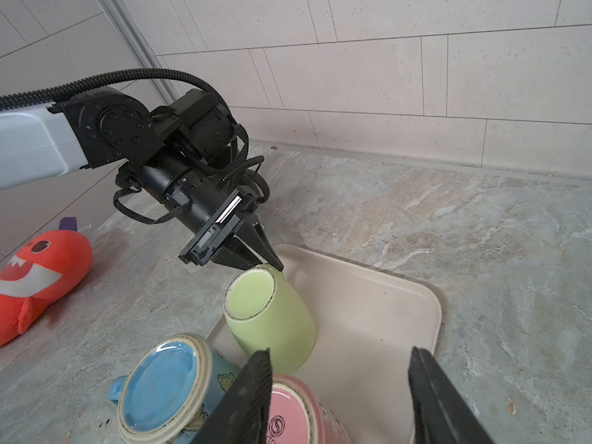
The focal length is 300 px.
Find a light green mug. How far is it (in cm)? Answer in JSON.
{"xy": [269, 318], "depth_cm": 31.8}
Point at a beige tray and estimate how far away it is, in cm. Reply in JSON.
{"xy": [377, 314], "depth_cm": 38.3}
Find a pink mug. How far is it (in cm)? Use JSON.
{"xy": [302, 422], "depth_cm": 22.2}
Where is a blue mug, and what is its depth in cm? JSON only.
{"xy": [169, 395], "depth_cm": 25.7}
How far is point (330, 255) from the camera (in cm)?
46.4
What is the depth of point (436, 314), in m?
0.36
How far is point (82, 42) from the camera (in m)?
0.64
